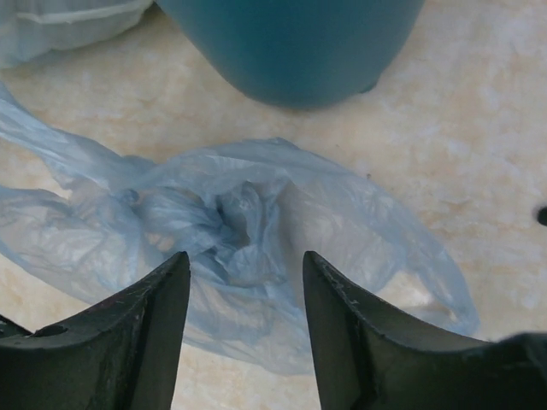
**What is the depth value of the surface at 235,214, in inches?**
12.7 in

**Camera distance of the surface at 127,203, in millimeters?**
274 mm

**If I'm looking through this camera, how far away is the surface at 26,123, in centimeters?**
21.9 cm

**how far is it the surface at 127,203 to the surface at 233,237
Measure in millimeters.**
95 mm

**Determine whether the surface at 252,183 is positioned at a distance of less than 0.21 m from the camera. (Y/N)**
N

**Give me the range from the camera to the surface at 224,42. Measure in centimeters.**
23.6 cm

